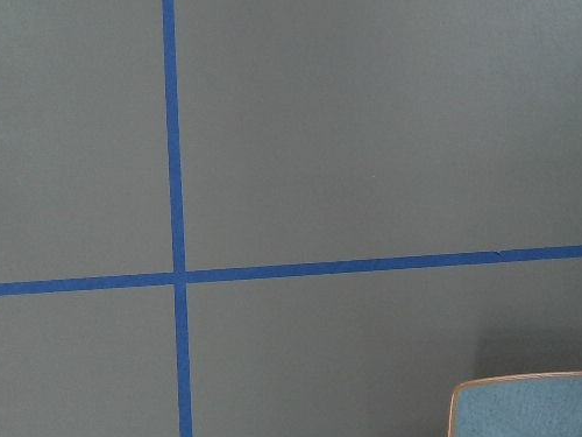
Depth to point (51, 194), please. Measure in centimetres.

45.9 cm

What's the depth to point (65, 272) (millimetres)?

449 mm

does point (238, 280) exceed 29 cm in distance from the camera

yes

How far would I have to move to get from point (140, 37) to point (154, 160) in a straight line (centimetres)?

11.0 cm

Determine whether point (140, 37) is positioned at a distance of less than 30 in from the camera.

yes

